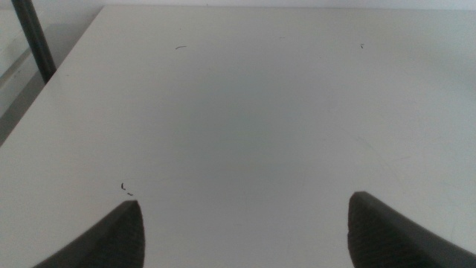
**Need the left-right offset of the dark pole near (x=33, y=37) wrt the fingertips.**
Left: 23.6 cm.

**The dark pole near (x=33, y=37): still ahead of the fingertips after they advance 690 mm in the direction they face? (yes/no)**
No.

